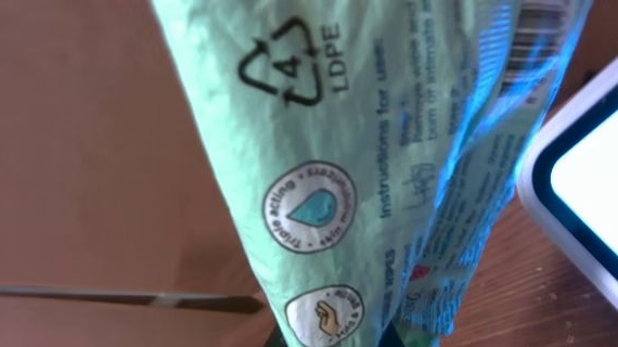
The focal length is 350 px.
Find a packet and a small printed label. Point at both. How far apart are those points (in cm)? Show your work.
Packet: at (369, 102), depth ≈ 5.2 cm
Small printed label: at (325, 312), depth ≈ 5.9 cm
Difference in the image plane ≈ 3.4 cm
Depth difference = 5.9 − 5.2 = 0.7 cm
Straight-line distance = √(difference in the image plane² + depth difference²) = √(3.4² + 0.7²) = 3.5 cm
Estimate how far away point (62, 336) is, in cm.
62.9
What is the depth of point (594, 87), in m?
0.123
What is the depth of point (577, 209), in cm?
12.8
